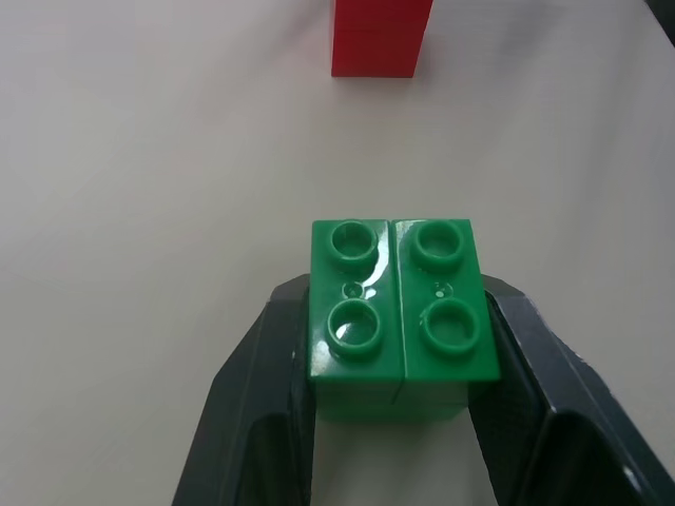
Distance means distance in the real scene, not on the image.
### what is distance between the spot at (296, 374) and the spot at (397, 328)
around 1.9 cm

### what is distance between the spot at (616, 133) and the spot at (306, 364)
around 14.2 cm

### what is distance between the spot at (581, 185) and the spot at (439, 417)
around 9.1 cm

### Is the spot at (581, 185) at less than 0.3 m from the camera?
yes

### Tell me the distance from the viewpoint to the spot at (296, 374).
around 6.5 cm

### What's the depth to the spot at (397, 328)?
around 7.2 cm

